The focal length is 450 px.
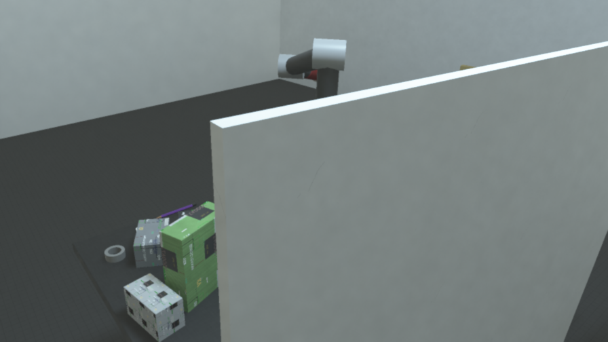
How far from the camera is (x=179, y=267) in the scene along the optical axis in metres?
0.93

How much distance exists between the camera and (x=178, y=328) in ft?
3.06

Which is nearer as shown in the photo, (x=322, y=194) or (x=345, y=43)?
(x=322, y=194)

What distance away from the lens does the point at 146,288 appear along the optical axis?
36.83 inches

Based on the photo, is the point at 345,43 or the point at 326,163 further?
the point at 345,43

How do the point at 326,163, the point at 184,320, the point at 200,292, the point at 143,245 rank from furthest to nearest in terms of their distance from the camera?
the point at 143,245 → the point at 200,292 → the point at 184,320 → the point at 326,163

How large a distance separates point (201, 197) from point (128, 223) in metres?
0.46

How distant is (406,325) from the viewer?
71.2cm

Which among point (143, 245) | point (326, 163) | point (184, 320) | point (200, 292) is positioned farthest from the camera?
point (143, 245)

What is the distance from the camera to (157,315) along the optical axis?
875 mm

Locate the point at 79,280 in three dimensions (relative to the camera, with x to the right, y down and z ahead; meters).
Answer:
(-0.999, 0.487, 1.983)

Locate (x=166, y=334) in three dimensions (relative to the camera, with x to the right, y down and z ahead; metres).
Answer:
(-0.280, 0.333, 0.910)

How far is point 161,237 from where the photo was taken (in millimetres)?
926

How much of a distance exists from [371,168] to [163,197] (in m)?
2.37

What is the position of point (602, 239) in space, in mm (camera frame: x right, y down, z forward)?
(965, 223, 1445)

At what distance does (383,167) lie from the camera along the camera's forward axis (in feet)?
1.69

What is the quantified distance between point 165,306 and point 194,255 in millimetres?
116

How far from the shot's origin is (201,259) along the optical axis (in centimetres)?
97.1

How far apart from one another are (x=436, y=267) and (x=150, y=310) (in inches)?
21.77

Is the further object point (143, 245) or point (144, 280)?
point (143, 245)

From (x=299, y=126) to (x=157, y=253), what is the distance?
0.82 meters

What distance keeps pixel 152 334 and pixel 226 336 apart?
53.6 cm

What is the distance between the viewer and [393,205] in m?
0.56
